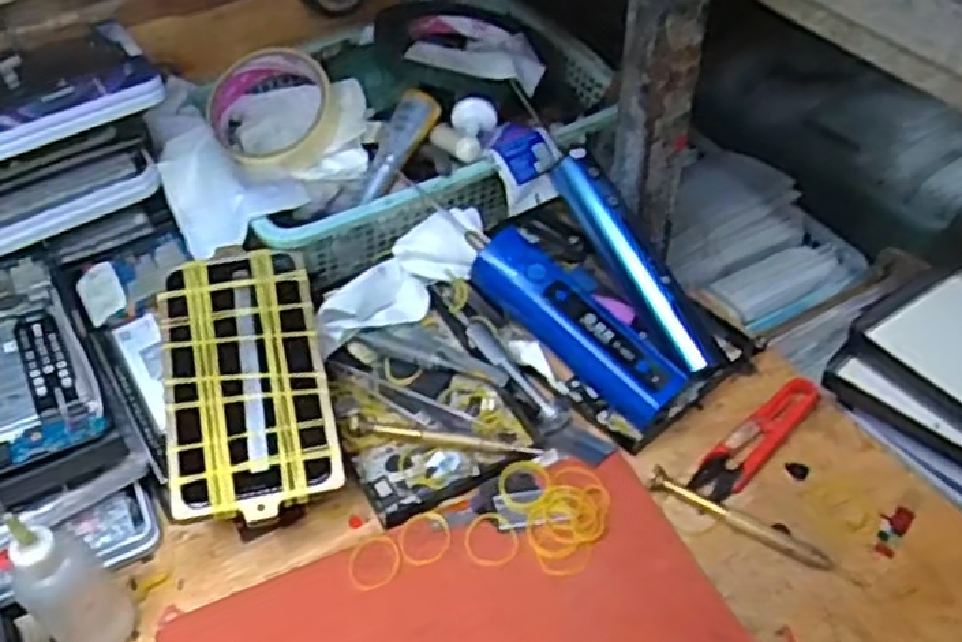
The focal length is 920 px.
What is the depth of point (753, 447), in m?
0.491
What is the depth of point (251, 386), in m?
0.490
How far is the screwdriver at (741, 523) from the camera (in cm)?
46.4
